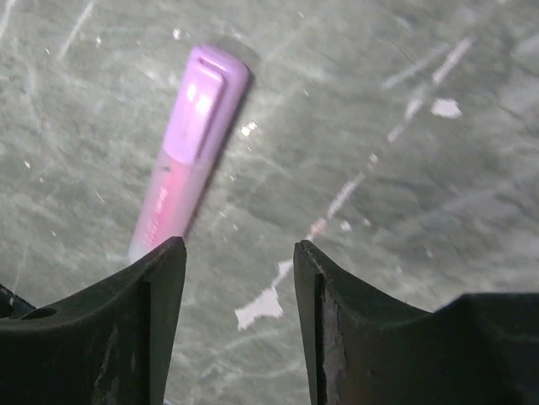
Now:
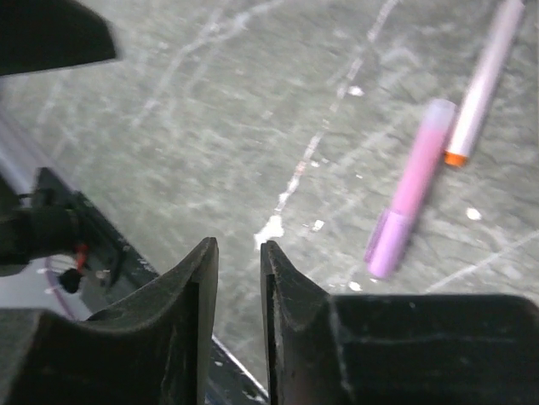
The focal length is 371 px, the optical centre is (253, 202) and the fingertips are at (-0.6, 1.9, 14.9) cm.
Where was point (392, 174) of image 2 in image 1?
[493, 258]
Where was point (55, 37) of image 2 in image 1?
out of view
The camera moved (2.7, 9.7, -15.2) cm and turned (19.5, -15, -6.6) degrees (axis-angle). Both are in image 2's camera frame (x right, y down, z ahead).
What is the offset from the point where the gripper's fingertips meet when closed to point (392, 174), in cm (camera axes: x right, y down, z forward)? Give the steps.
In image 1: (493, 258)
Lens distortion: small
With the camera's turn undone = (493, 258) rotated by (-19.5, 15, 6.6) degrees = (703, 488)
Parallax in y = 488 - 174 = 314 px
Pixels from centre = 488 - 202 = 286 px
Depth = (focal length * move down - pixels from centre * move ahead) / parallax = (371 * 9.7 - 286 * (-15.2)) / 314 = (3598.7 - (-4347.2)) / 314 = 7945.9 / 314 = 25.3 cm
Right of the camera = (x - centre x) * depth / focal length = (392 - 253) * 25.3 / 371 = 9.5 cm
Down from the camera = (y - centre y) * depth / focal length = (174 - 202) * 25.3 / 371 = -1.9 cm
Offset = (right, down, depth) - fingertips = (9.5, -1.9, 25.3) - (-0.6, 1.9, 14.9) = (10.1, -3.8, 10.4) cm
If I closed now, would that point be between the fingertips? no
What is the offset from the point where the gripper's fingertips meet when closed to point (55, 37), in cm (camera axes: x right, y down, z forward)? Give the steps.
In image 1: out of view, so can't triangulate
Depth ~ 13.4 cm
Right of the camera = (x - centre x) * depth / focal length = (55 - 253) * 13.4 / 371 = -7.2 cm
Down from the camera = (y - centre y) * depth / focal length = (37 - 202) * 13.4 / 371 = -6.0 cm
Offset = (right, down, depth) - fingertips = (-7.2, -6.0, 13.4) - (-0.6, 1.9, 14.9) = (-6.6, -7.9, -1.5) cm
If I closed now, would that point be between the fingertips? no
